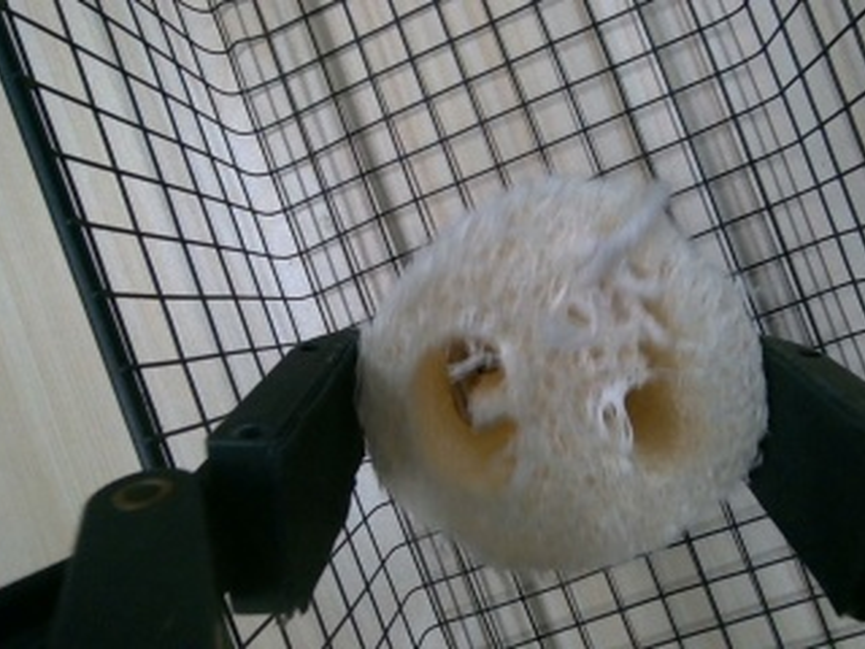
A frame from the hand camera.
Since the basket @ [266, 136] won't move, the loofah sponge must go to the left in the image to meet it.
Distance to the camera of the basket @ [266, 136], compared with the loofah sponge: farther.
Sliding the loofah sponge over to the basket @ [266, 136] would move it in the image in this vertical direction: up.
